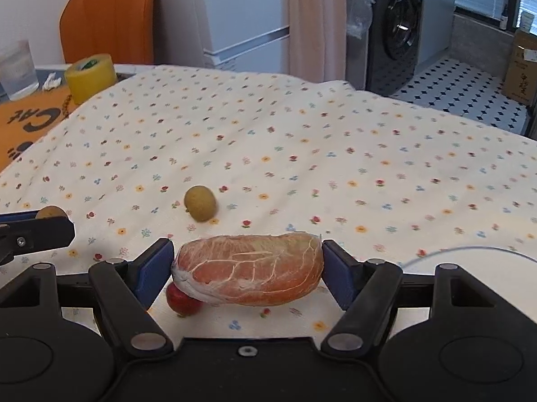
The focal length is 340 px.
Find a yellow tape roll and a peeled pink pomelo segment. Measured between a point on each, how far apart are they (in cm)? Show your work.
Yellow tape roll: at (89, 76), depth ≈ 43.7 cm
Peeled pink pomelo segment: at (254, 271), depth ≈ 11.7 cm
Gap in the image plane ≈ 28.7 cm
Depth gap = 43.7 - 11.7 = 32.0 cm
Total distance = sqrt(gap in the image plane^2 + depth gap^2) = sqrt(28.7^2 + 32.0^2) = 43.0 cm
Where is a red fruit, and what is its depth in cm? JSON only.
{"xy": [184, 305], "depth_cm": 19.8}
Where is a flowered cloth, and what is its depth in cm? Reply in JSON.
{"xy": [391, 179], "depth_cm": 28.0}
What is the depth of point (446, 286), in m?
0.071
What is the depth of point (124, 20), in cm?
93.1
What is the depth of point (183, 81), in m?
0.467
